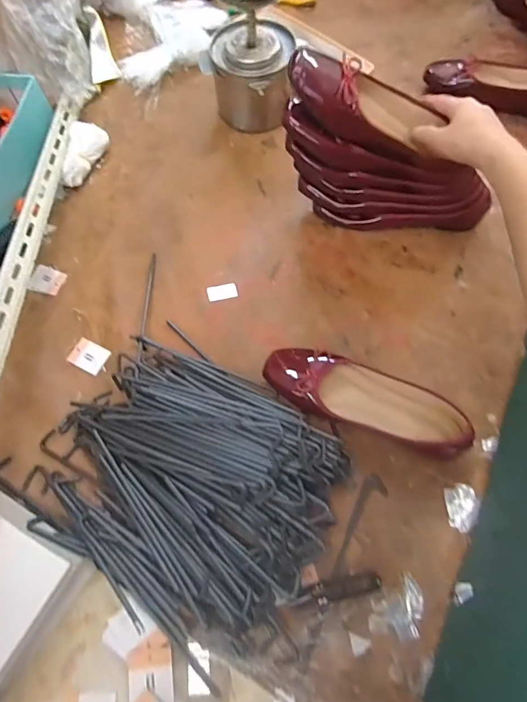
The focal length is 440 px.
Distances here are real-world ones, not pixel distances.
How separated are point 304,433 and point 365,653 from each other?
220mm

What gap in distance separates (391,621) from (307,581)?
0.09m

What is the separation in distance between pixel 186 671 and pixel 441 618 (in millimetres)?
262

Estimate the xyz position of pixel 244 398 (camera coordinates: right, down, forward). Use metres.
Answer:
(-0.023, 0.058, 0.542)

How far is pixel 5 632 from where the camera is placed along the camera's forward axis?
39.9 cm

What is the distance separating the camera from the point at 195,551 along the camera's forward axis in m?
0.46

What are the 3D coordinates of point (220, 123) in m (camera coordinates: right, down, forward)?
(-0.076, -0.402, 0.755)

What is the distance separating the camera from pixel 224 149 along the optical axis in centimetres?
73.4

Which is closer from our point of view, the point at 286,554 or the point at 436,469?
the point at 286,554

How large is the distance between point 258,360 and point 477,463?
0.957 feet

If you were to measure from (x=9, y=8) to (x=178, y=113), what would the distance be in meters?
0.29

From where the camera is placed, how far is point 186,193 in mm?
699

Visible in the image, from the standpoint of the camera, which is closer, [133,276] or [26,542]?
[26,542]

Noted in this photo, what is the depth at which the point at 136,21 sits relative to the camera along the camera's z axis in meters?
0.80

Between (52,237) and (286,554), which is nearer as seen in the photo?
(286,554)

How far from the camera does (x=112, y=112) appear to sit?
2.539ft

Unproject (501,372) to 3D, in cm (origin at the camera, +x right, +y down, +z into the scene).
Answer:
(30.5, 2.8, 56.6)

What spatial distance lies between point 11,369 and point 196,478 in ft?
0.97

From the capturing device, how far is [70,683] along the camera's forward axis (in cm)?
43.1

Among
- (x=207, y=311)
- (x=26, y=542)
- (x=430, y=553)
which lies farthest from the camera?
(x=207, y=311)

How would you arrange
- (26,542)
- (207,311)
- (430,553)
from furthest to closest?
(207,311) → (430,553) → (26,542)

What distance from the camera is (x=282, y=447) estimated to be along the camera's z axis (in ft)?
1.64

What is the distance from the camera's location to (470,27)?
842 millimetres
